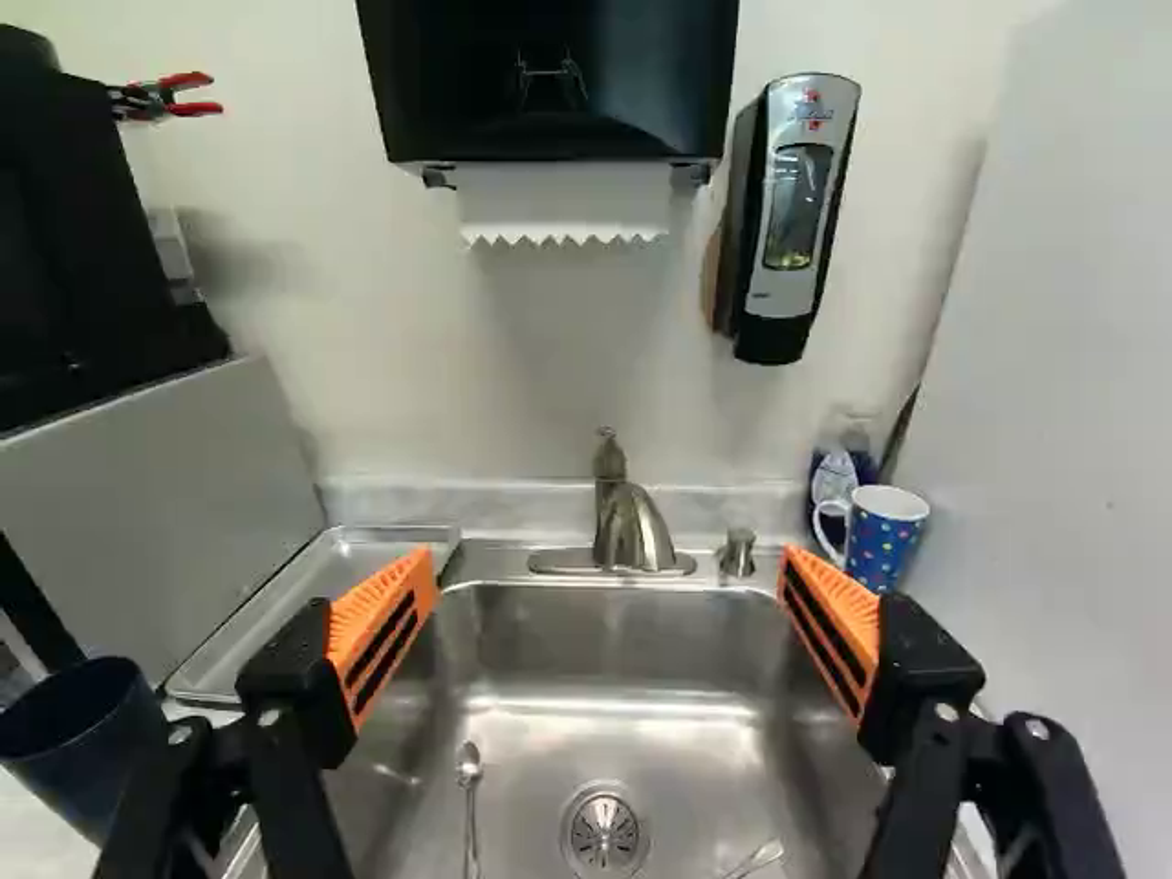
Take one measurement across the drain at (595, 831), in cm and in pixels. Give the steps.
Real size ≈ 10.9 cm
Opposite edges: (561, 831), (647, 831)
Apparent size = 647 − 561 = 86 px
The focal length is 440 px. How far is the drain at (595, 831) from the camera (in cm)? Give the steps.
Depth = focal length × real size / apparent size = 440 × 10.9 / 86 = 55.8 cm
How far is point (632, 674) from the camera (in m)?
0.680
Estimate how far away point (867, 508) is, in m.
0.562
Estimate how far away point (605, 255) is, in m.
0.596
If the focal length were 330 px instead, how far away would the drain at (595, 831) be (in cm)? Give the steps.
Depth = focal length × real size / apparent size = 330 × 10.9 / 86 = 41.8 cm
